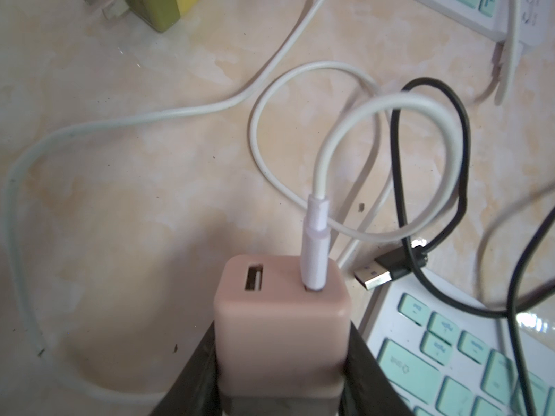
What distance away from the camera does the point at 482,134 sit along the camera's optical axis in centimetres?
13.8

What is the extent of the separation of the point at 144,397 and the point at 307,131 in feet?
0.44

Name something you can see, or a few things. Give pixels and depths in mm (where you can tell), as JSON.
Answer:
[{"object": "pink charger", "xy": [279, 299], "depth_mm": 62}, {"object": "white plug", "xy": [315, 252], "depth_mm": 62}, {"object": "white cable", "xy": [409, 101]}]

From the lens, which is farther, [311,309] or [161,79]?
[161,79]

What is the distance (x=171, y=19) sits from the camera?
11.6 cm

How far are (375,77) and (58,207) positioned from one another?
17.4cm

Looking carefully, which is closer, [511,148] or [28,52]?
[28,52]

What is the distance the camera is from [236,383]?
63 millimetres

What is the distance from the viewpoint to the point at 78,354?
9.7 cm

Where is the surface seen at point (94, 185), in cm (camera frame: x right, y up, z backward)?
(-8.5, 1.0, -10.7)

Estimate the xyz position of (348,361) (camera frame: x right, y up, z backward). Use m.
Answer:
(0.019, -0.038, -0.063)

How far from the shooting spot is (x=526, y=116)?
0.14 meters

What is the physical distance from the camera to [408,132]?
0.433ft

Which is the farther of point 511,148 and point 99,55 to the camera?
point 511,148

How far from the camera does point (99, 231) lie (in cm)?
10.4

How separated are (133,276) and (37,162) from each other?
0.218 ft

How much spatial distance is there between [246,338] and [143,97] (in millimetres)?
117

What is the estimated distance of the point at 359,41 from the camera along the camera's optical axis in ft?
0.45
